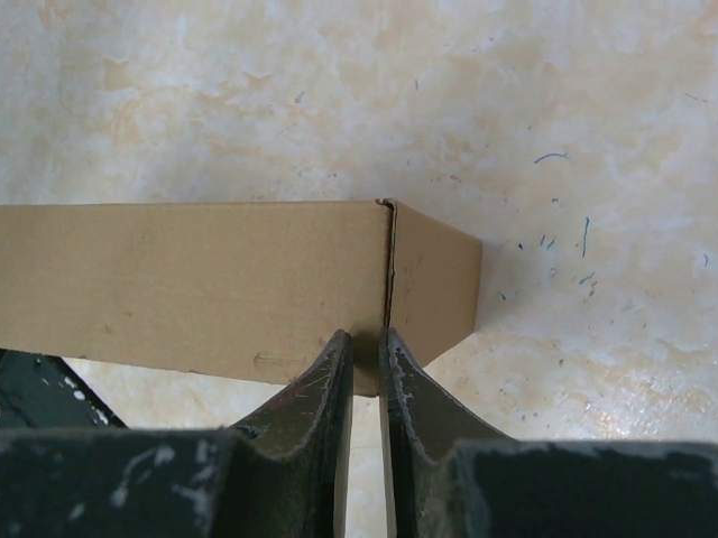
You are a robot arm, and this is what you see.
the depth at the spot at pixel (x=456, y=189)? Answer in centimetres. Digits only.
32.2
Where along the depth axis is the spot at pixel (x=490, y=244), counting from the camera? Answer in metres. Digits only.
0.313
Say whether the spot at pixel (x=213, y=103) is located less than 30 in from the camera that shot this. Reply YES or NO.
YES
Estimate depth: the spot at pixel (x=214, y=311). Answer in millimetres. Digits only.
166
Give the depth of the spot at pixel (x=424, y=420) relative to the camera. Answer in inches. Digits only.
3.2
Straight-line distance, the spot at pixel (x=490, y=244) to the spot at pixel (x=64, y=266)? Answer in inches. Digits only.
9.2
